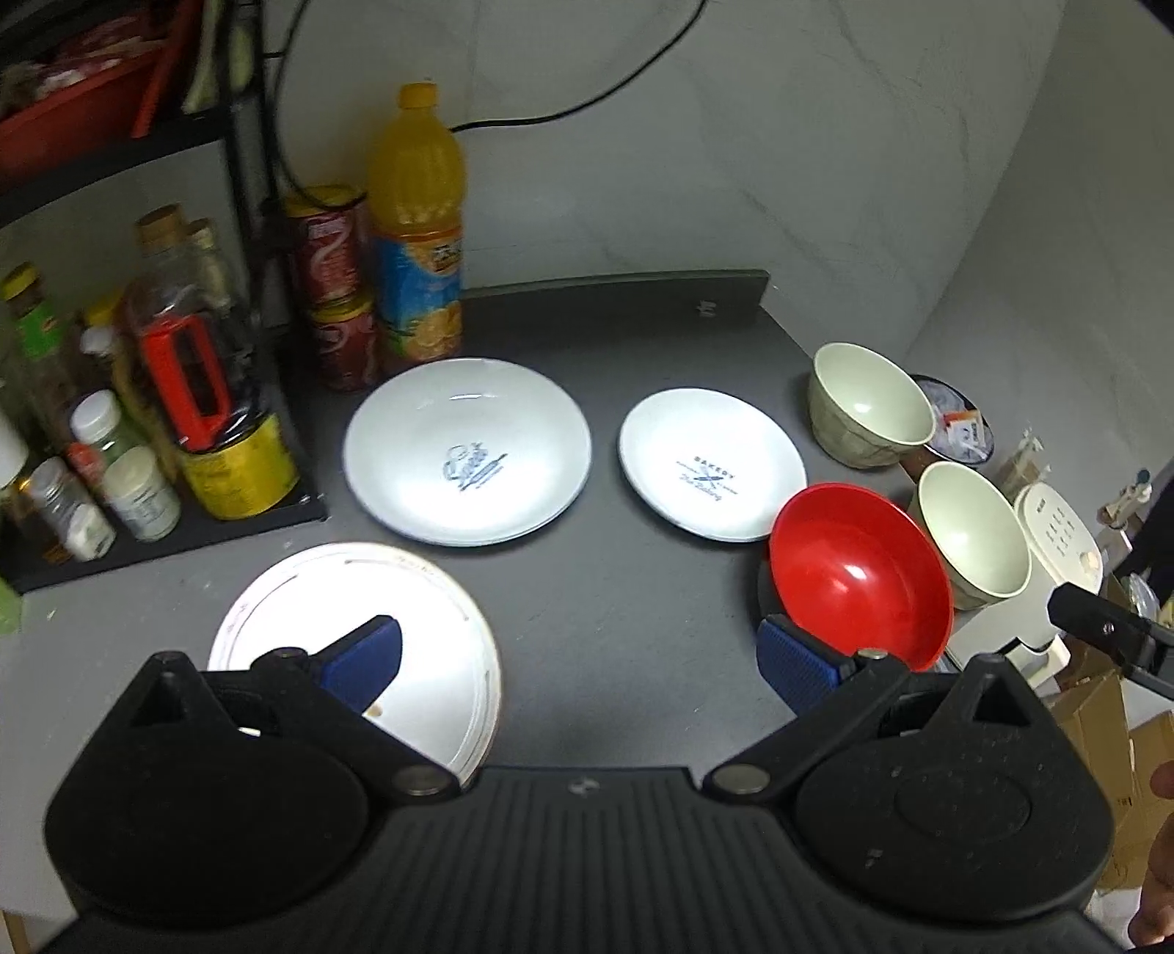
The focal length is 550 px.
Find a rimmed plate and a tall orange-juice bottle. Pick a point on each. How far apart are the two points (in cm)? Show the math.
Rimmed plate: at (467, 452), depth ≈ 45.9 cm
Tall orange-juice bottle: at (417, 164), depth ≈ 33.7 cm
Offset in the image plane ≈ 20.9 cm
Depth offset = 45.9 - 33.7 = 12.2 cm
Distance = sqrt(offset in the image plane^2 + depth offset^2) = sqrt(20.9^2 + 12.2^2) = 24.2 cm
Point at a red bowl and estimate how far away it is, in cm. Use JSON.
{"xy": [858, 574], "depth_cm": 40.5}
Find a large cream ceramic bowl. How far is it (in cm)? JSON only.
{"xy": [862, 428], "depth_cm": 46.6}
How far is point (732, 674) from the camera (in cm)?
38.0
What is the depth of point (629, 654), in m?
0.380
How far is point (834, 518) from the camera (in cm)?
41.0
